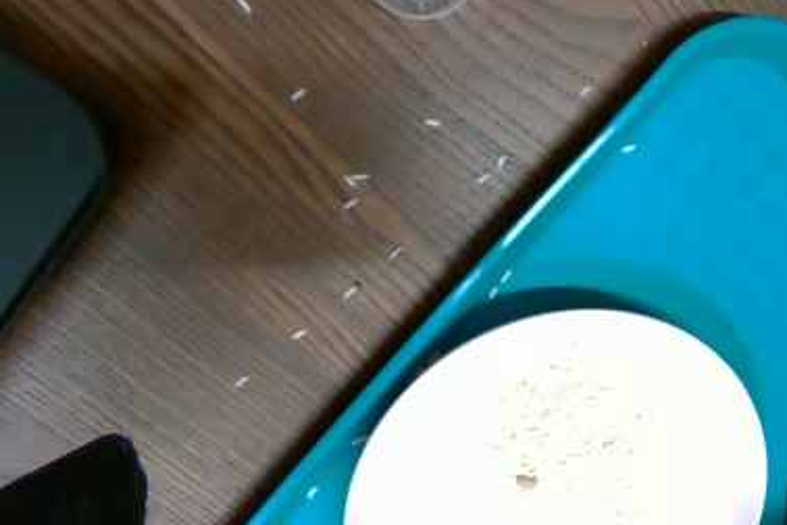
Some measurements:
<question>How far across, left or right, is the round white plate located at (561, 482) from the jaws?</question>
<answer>0.041 m to the right</answer>
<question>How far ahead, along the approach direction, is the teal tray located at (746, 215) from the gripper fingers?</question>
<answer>approx. 0.197 m</answer>
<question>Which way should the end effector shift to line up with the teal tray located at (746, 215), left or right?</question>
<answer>right</answer>
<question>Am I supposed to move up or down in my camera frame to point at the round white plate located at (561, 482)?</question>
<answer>down</answer>
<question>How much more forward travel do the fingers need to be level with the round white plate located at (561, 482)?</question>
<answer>approx. 0.150 m</answer>
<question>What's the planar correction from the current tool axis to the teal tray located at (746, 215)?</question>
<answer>0.121 m to the right, 0.049 m down</answer>
